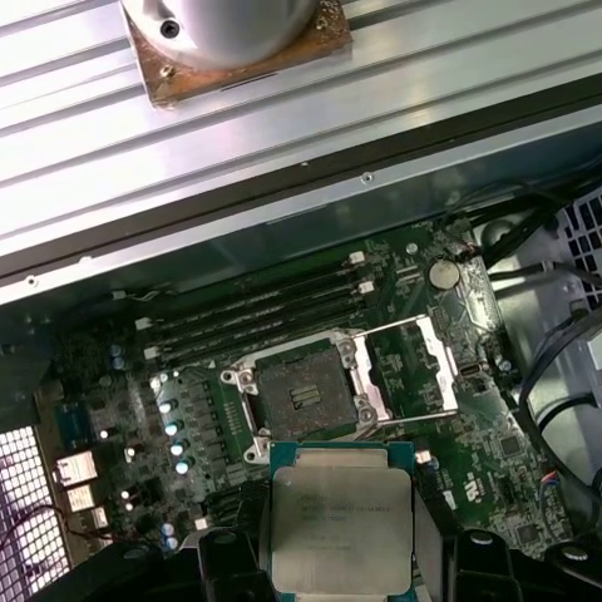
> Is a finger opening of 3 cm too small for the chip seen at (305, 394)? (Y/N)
Y
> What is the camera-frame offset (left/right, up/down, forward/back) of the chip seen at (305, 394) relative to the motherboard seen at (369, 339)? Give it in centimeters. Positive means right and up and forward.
[-4.3, -3.7, -0.4]
